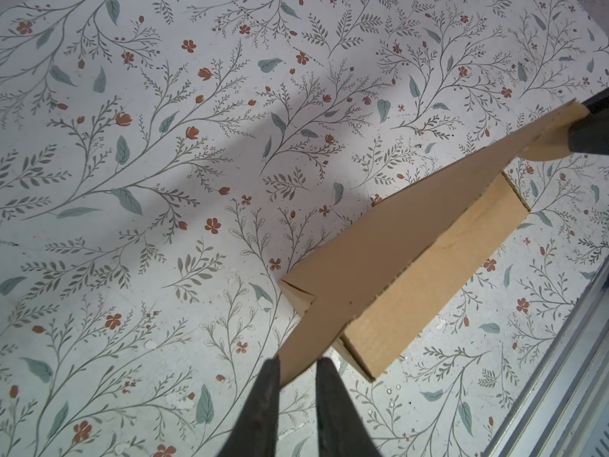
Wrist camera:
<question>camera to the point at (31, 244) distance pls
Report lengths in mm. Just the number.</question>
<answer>246</answer>
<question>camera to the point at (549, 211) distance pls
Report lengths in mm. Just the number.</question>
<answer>361</answer>
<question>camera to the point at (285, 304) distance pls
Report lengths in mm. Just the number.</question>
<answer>277</answer>
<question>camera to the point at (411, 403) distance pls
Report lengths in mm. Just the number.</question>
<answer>284</answer>
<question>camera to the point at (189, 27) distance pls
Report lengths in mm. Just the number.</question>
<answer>309</answer>
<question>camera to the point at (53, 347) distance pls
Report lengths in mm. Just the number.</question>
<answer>237</answer>
